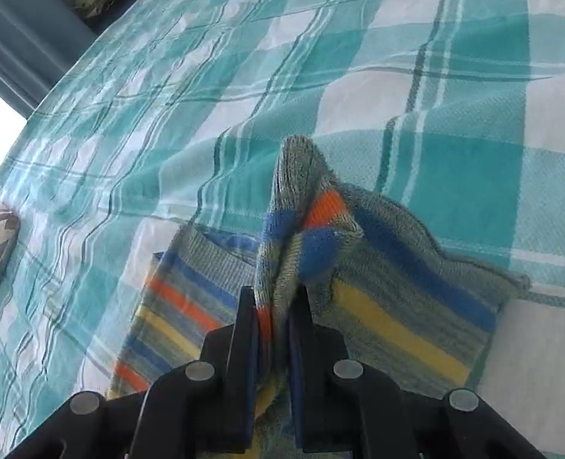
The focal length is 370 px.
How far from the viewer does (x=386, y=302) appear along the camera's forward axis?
4.75 inches

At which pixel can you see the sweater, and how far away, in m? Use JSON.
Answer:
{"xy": [392, 289], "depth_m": 0.121}

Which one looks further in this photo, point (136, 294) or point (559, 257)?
point (136, 294)

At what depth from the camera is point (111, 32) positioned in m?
1.076

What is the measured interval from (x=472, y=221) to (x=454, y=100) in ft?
0.319

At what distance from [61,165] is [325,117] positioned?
57.9 cm

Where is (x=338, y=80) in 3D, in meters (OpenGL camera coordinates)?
(0.051, 0.132, -0.311)

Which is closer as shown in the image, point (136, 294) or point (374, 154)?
point (374, 154)

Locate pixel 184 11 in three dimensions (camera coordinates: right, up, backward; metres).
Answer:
(-0.222, 0.493, -0.725)

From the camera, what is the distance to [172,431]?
0.057 meters

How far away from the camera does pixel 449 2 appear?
31.3cm

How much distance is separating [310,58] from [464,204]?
251 millimetres

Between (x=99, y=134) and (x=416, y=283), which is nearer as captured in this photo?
(x=416, y=283)

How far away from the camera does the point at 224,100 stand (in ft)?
1.366

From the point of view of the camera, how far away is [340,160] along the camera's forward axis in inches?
10.46

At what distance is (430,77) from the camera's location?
26.1cm

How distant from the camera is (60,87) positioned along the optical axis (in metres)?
1.017

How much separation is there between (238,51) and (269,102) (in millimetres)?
169
